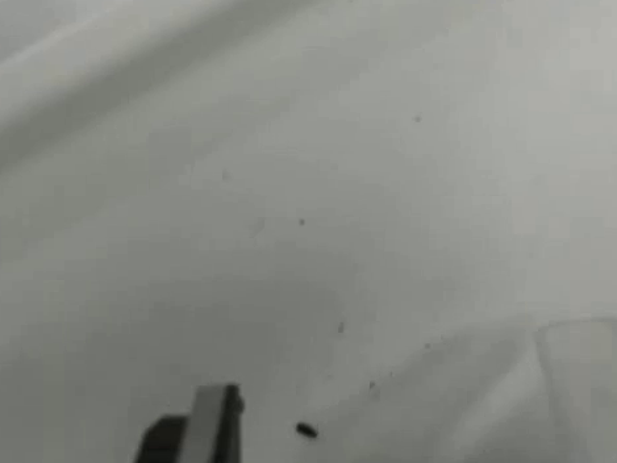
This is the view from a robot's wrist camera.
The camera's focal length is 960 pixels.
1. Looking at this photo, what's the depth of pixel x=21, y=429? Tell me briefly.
Around 0.226 m.
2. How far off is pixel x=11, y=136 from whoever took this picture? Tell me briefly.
0.214 m, roughly.
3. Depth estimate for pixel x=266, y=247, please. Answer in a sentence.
It's about 0.219 m away.
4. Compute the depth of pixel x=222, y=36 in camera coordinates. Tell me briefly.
Maybe 0.214 m.
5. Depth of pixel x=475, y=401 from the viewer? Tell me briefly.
Around 0.214 m.
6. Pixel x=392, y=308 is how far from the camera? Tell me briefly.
Close to 0.216 m.
